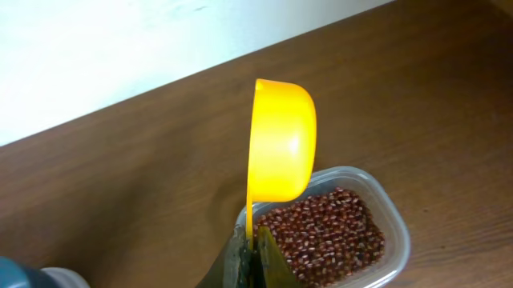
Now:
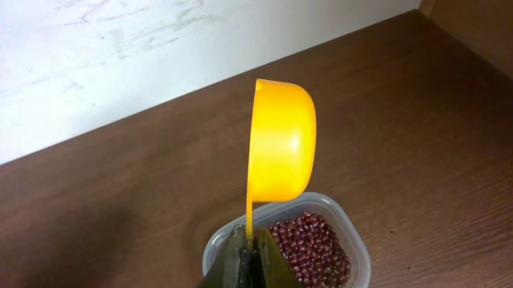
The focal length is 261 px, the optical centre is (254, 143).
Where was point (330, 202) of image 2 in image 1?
[367, 176]
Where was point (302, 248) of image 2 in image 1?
[335, 223]
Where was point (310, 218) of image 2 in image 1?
[343, 193]
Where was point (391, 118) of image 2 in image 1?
[426, 94]
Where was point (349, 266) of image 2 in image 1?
[383, 242]
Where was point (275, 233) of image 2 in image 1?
[307, 207]
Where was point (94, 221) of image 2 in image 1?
[120, 192]
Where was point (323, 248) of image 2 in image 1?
[356, 223]
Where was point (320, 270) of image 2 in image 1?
[353, 245]
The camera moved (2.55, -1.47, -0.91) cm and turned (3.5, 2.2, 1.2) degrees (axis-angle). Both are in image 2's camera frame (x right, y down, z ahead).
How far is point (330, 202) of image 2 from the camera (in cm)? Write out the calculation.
In image 1: (367, 176)
Lens distortion: small
With the camera's turn undone = (367, 176) rotated by (-3.5, -2.2, -1.2) degrees = (357, 189)
Shift in x = 357 − 330 = 27 px
Pixels from centre = 357 − 254 = 103 px
Depth = (focal length × move right − pixels from centre × move ahead) ÷ shift = (261 × 2.55 − 103 × (-0.91)) ÷ 27 = (665.55 − (-93.73)) ÷ 27 = 759.28 ÷ 27 = 28.1 cm
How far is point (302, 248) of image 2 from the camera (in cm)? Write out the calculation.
In image 1: (335, 223)
Lens distortion: small
With the camera's turn undone = (335, 223) rotated by (-3.5, -2.2, -1.2) degrees = (328, 238)
Shift in x = 328 − 302 = 26 px
Pixels from centre = 328 − 254 = 74 px
Depth = (focal length × move right − pixels from centre × move ahead) ÷ shift = (261 × 2.55 − 74 × (-0.91)) ÷ 26 = (665.55 − (-67.34)) ÷ 26 = 732.89 ÷ 26 = 28.2 cm
